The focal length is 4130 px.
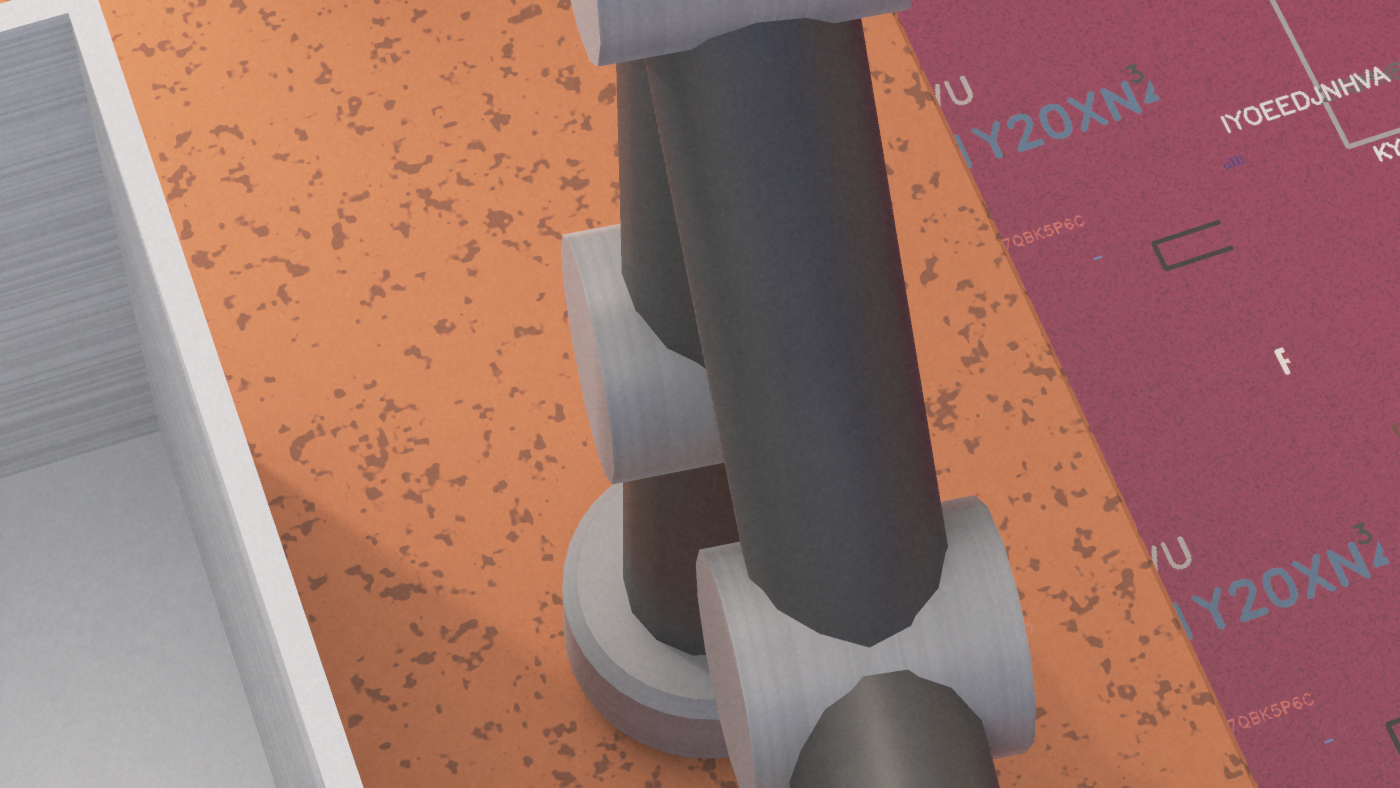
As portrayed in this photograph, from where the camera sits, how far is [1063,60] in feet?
6.45

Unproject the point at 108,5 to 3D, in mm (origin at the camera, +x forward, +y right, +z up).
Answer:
(1234, -177, 116)

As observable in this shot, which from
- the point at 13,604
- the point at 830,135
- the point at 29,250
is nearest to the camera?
the point at 830,135

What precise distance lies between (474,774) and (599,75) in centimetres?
22.6

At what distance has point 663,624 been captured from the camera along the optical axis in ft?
3.58

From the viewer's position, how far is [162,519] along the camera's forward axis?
115.3 cm

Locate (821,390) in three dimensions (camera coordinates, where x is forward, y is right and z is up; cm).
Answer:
(88.6, 2.6, 0.1)

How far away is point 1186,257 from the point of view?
1.92 metres

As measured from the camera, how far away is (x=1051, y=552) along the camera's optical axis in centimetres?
115.6

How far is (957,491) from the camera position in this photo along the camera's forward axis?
1.16 m

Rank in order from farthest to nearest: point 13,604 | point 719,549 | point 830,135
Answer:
point 13,604 > point 719,549 > point 830,135

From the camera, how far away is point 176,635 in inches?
44.75

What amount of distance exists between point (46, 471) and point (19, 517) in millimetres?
16

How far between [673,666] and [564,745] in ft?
0.15

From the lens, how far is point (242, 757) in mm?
1120

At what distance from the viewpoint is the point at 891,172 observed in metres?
1.21

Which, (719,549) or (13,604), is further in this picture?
(13,604)

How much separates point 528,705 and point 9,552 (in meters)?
0.15

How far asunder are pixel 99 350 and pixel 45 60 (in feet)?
0.48

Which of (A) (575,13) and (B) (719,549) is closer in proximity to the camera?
(A) (575,13)

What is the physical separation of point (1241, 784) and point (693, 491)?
0.665 feet

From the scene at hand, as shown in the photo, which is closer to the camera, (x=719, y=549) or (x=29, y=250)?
(x=719, y=549)

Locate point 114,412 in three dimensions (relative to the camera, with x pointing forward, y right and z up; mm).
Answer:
(1147, -163, -5)
